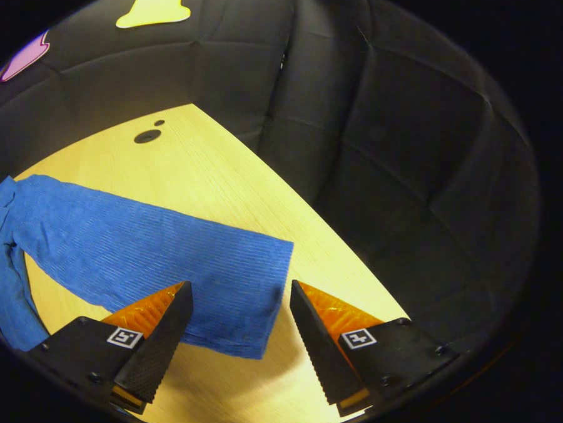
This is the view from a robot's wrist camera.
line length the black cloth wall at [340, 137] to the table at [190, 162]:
17.3 inches.
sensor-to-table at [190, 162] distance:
9.9 inches.
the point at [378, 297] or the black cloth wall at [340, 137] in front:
The point at [378, 297].
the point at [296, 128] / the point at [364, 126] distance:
8.5 inches.
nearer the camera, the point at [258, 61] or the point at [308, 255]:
The point at [308, 255].
